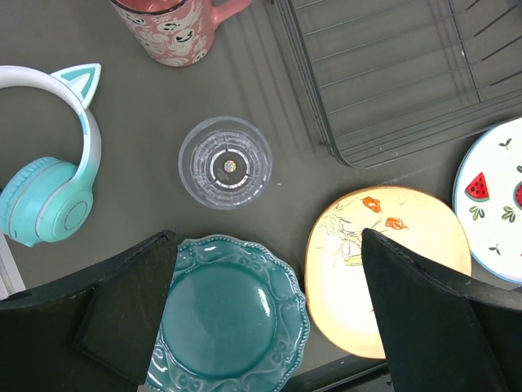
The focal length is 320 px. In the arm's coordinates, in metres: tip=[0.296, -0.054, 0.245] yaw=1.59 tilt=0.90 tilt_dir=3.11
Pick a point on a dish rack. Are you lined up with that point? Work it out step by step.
Dish rack: at (395, 77)
Spot straight below the gripper: (257, 217)
Gap right in the picture ≈ 0.166 m
Gap up in the picture ≈ 0.168 m
Picture right, in the arm's axes = (cos(yaw), sin(yaw)) = (cos(1.59), sin(1.59)) = (-0.019, 1.000)
Picture up, in the arm's axes = (-sin(yaw), cos(yaw)) = (-1.000, -0.019)
Move = gap right × picture right + gap up × picture up = 0.166 × (-0.019, 1.000) + 0.168 × (-1.000, -0.019) = (-0.171, 0.163) m
Goal = tip + move = (0.296, -0.054) + (-0.171, 0.163) = (0.125, 0.109) m
Distance to move = √((-0.171)² + 0.163²) = 0.236 m
Lined up (within 0.02 m)? 0.236 ≥ 0.02, so no
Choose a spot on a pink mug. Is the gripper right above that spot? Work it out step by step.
Pink mug: at (174, 30)
Spot straight below the gripper: (257, 217)
Gap right in the picture ≈ -0.075 m
Gap up in the picture ≈ 0.168 m
Picture right, in the arm's axes = (cos(yaw), sin(yaw)) = (cos(1.59), sin(1.59)) = (-0.019, 1.000)
Picture up, in the arm's axes = (-sin(yaw), cos(yaw)) = (-1.000, -0.019)
Move = gap right × picture right + gap up × picture up = -0.075 × (-0.019, 1.000) + 0.168 × (-1.000, -0.019) = (-0.167, -0.078) m
Goal = tip + move = (0.296, -0.054) + (-0.167, -0.078) = (0.129, -0.132) m
Distance to move = √((-0.167)² + (-0.078)²) = 0.184 m
Lined up (within 0.02 m)? 0.184 ≥ 0.02, so no
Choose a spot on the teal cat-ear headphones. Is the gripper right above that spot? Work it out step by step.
Teal cat-ear headphones: at (46, 202)
Spot straight below the gripper: (257, 217)
Gap right in the picture ≈ -0.198 m
Gap up in the picture ≈ 0.018 m
Picture right, in the arm's axes = (cos(yaw), sin(yaw)) = (cos(1.59), sin(1.59)) = (-0.019, 1.000)
Picture up, in the arm's axes = (-sin(yaw), cos(yaw)) = (-1.000, -0.019)
Move = gap right × picture right + gap up × picture up = -0.198 × (-0.019, 1.000) + 0.018 × (-1.000, -0.019) = (-0.014, -0.198) m
Goal = tip + move = (0.296, -0.054) + (-0.014, -0.198) = (0.282, -0.252) m
Distance to move = √((-0.014)² + (-0.198)²) = 0.198 m
Lined up (within 0.02 m)? 0.198 ≥ 0.02, so no
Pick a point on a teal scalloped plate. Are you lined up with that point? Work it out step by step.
Teal scalloped plate: at (234, 330)
Spot straight below the gripper: (257, 217)
Gap right in the picture ≈ -0.027 m
Gap up in the picture ≈ -0.131 m
Picture right, in the arm's axes = (cos(yaw), sin(yaw)) = (cos(1.59), sin(1.59)) = (-0.019, 1.000)
Picture up, in the arm's axes = (-sin(yaw), cos(yaw)) = (-1.000, -0.019)
Move = gap right × picture right + gap up × picture up = -0.027 × (-0.019, 1.000) + (-0.131) × (-1.000, -0.019) = (0.132, -0.025) m
Goal = tip + move = (0.296, -0.054) + (0.132, -0.025) = (0.428, -0.079) m
Distance to move = √(0.132² + (-0.025)²) = 0.134 m
Lined up (within 0.02 m)? 0.134 ≥ 0.02, so no
